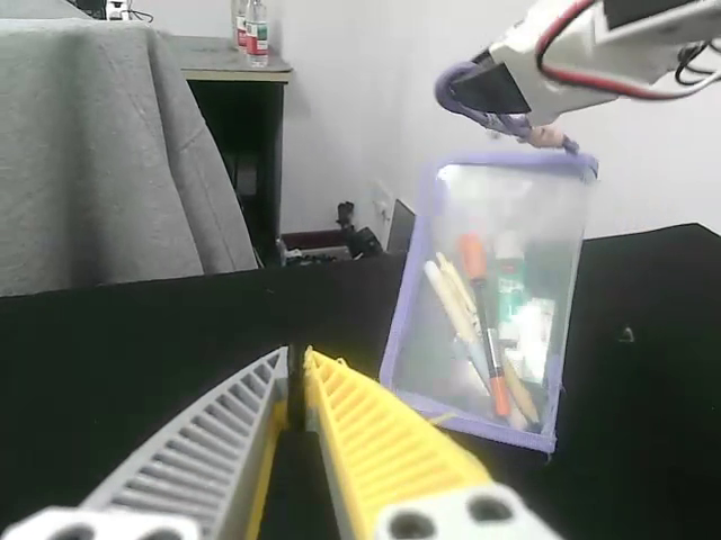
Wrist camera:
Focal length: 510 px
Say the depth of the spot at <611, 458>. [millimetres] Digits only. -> 354
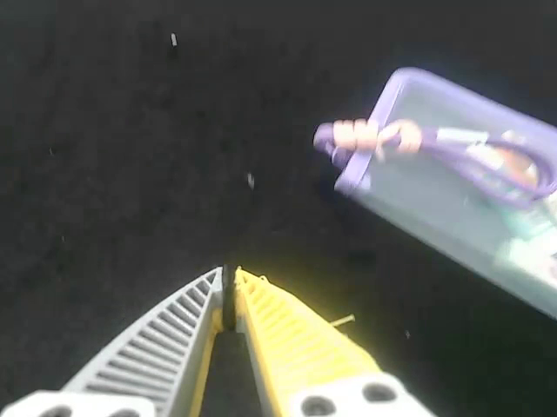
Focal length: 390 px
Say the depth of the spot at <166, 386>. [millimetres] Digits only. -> 81
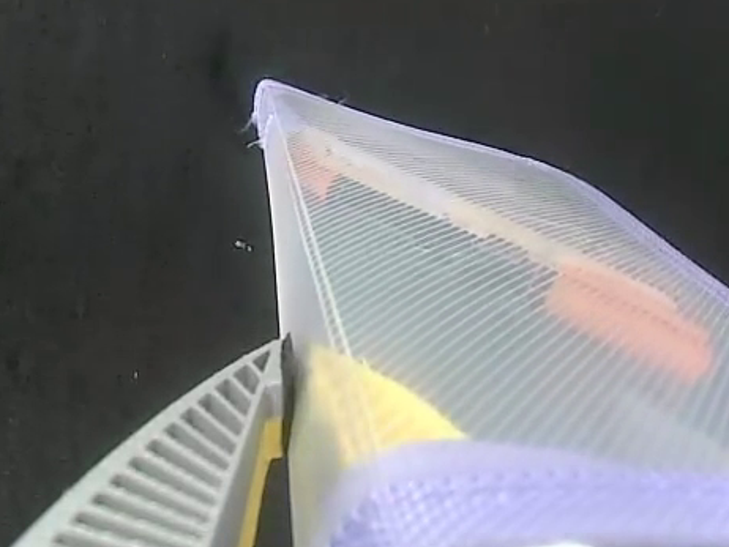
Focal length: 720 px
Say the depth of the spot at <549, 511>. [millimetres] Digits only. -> 93
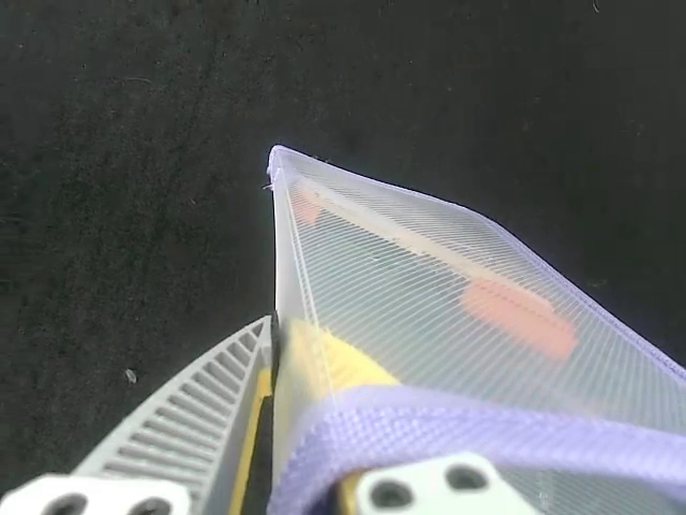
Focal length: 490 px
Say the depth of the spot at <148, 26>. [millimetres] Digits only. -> 256
